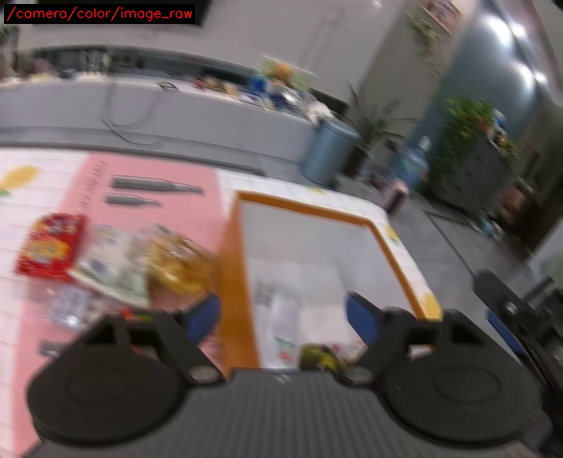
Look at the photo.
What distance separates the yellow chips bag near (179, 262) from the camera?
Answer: about 0.28 meters
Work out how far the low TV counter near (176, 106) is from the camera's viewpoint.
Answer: about 1.20 meters
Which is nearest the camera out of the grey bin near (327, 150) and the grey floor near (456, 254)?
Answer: the grey bin
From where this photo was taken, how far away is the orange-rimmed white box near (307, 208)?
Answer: about 0.34 meters
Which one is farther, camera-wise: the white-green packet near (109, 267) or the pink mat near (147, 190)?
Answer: the pink mat
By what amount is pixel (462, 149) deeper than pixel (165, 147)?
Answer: about 0.69 meters
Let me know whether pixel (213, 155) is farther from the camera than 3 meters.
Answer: no
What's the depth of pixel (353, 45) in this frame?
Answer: about 1.39 meters
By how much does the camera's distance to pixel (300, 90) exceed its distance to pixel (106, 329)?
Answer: about 1.47 meters
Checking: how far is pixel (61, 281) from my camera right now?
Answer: about 0.21 meters
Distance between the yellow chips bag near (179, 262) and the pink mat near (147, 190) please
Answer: about 0.19 meters
